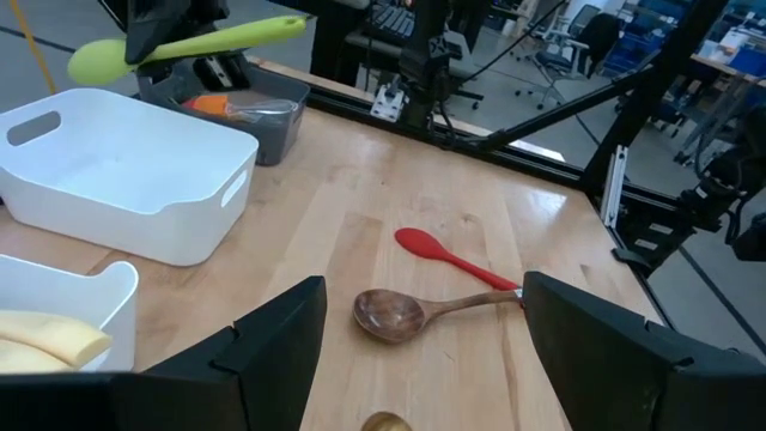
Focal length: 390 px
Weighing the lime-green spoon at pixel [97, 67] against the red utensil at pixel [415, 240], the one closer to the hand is the lime-green spoon.
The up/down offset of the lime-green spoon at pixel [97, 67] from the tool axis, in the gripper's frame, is 6.4 centimeters up.
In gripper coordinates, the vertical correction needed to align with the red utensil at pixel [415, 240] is 13.0 centimeters down.
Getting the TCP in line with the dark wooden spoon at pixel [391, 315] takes 0.6 centimeters left and 14.1 centimeters down.
